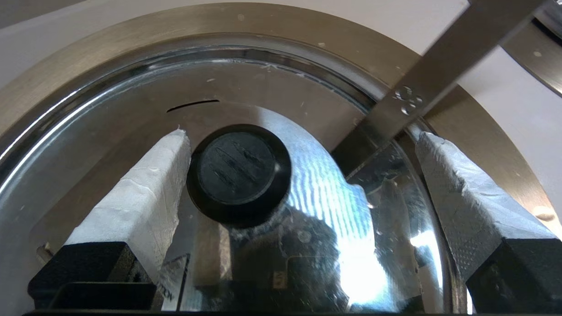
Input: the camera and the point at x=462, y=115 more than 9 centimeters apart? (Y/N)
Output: Y
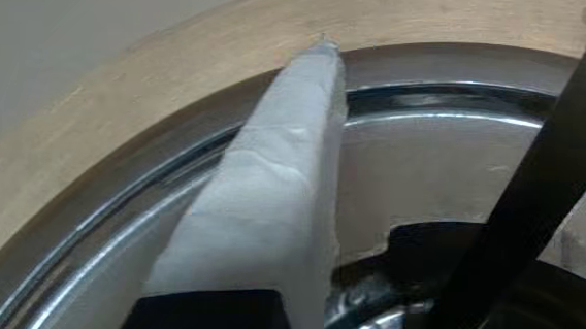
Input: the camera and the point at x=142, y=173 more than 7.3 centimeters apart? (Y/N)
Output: Y
